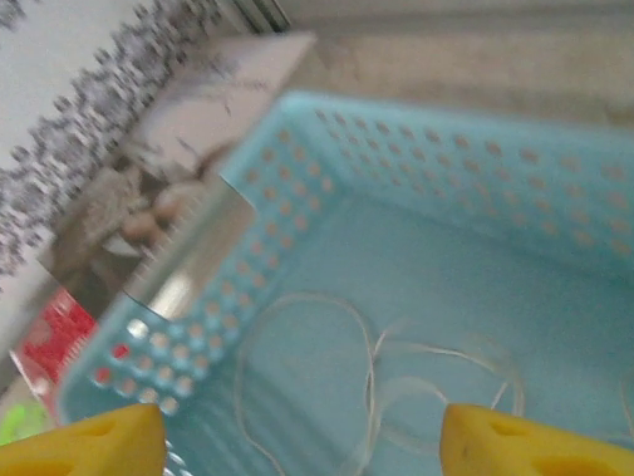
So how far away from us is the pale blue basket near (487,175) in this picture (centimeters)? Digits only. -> 21.8
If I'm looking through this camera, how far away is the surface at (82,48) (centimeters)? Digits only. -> 44.9
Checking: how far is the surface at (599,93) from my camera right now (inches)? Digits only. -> 10.8
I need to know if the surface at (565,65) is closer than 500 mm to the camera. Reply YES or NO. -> YES
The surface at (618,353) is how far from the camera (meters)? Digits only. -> 0.199
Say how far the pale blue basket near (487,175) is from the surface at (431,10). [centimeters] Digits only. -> 25.6
